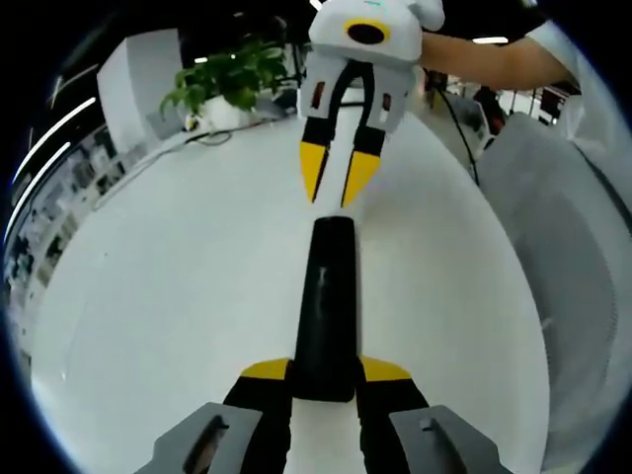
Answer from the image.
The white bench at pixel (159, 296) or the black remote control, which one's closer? the black remote control
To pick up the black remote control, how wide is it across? about 3.8 cm
